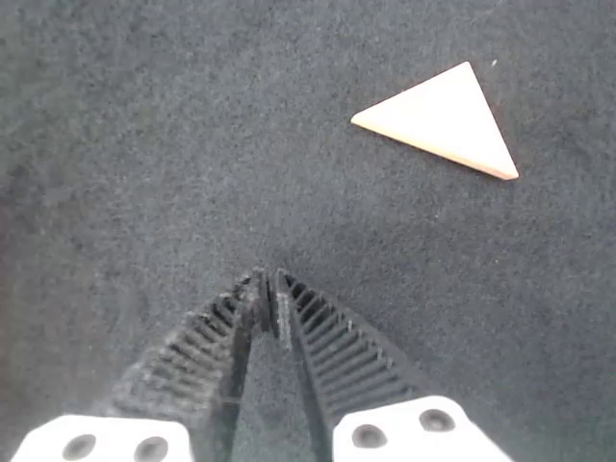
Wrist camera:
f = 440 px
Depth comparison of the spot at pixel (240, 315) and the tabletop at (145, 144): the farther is the tabletop at (145, 144).
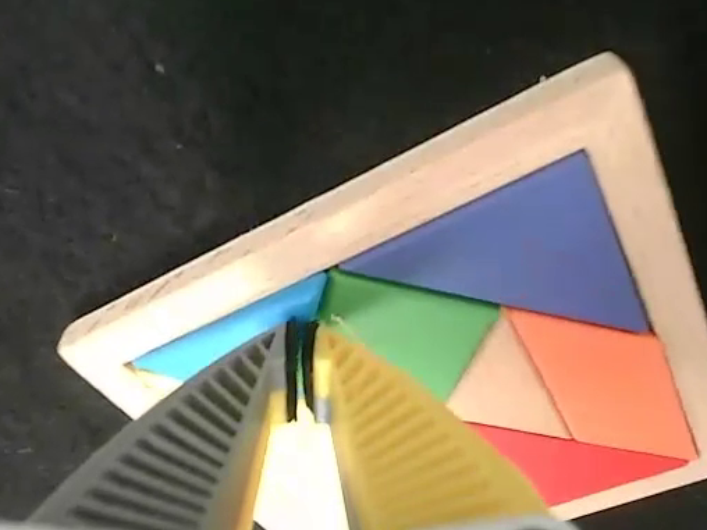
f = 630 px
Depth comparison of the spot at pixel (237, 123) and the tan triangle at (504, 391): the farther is the tan triangle at (504, 391).
